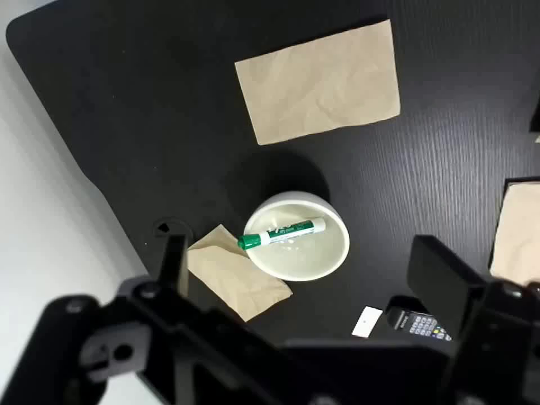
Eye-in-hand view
Operator: Could you tell me how long the tan paper sheet at 319,86 is in the real world? Reply in plain English.
Robot: The span of the tan paper sheet at 319,86 along its longest direction is 16.4 centimetres.
Operator: how far away is the tan paper sheet at 319,86 from the camera in this shot
Reply in plain English.
Robot: The camera sees the tan paper sheet at 319,86 at a depth of 46.1 centimetres.
Operator: Does the tan paper sheet at 319,86 measure less than 5.7 centimetres from side to side?
Robot: no
